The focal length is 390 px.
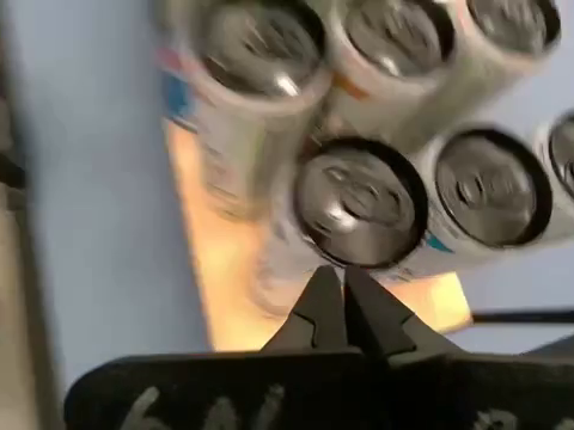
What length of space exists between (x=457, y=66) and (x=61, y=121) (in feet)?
0.963

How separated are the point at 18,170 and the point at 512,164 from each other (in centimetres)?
31.2

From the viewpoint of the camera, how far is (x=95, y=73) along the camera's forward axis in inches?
13.09

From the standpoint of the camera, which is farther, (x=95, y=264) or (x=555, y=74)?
(x=555, y=74)

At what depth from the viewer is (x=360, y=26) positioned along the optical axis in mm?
161

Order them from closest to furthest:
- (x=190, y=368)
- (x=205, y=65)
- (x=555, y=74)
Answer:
1. (x=190, y=368)
2. (x=205, y=65)
3. (x=555, y=74)

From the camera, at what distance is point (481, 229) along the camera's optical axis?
0.147 m

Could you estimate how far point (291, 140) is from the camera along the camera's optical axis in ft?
0.588

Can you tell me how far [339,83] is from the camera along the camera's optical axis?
6.71 inches

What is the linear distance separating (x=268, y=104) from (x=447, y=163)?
2.96 inches

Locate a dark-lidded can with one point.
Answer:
[356, 204]

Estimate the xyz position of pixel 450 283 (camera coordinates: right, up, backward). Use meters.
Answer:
(0.132, -0.055, -0.305)

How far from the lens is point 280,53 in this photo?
15.2 cm

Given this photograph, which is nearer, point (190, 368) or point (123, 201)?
point (190, 368)

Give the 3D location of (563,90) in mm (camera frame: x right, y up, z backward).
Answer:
(355, 160, -474)

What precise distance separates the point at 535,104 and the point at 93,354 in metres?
0.531

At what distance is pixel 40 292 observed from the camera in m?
0.286

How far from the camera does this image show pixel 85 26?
0.344m
